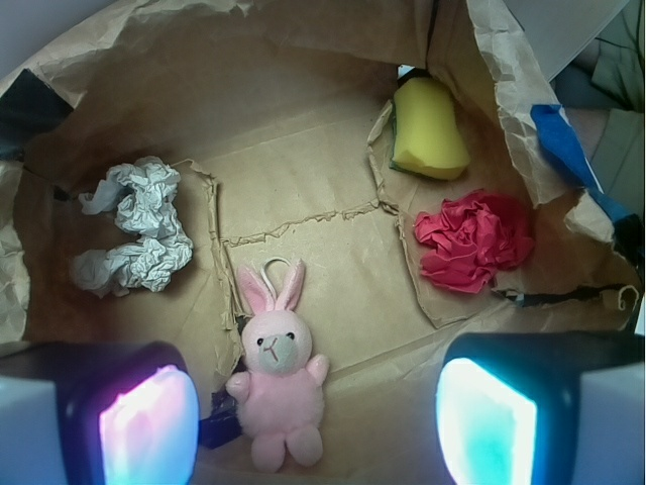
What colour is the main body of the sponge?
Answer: The main body of the sponge is yellow.
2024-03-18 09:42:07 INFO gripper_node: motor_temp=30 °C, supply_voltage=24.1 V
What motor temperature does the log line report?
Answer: 30 °C
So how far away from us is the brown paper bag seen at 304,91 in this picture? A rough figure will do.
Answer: 9 inches
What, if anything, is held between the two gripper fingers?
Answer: The gripper is not holding anything.
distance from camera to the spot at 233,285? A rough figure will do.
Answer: 8 inches
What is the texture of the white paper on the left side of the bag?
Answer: It is crumpled and full of wrinkles.
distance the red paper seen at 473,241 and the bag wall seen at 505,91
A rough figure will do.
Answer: 3 inches
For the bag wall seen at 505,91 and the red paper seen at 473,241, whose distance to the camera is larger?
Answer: The red paper
